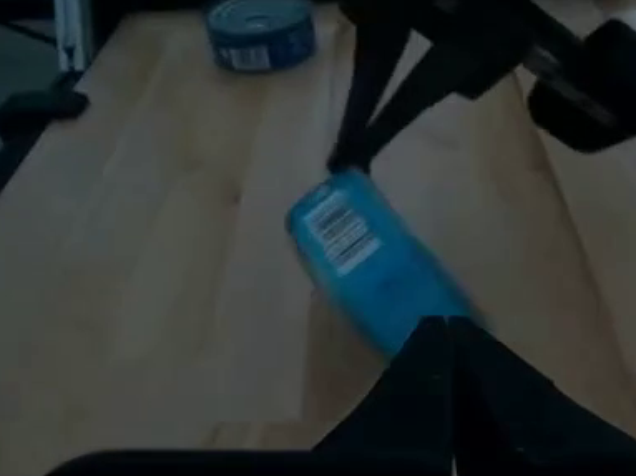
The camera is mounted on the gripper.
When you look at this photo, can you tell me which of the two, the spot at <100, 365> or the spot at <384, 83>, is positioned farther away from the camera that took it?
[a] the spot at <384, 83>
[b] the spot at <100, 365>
b
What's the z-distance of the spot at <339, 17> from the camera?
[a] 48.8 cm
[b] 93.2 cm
a
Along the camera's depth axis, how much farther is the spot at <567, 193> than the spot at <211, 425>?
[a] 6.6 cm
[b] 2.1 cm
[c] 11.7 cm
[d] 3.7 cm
a
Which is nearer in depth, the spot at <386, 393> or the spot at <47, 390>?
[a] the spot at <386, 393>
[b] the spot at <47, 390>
a
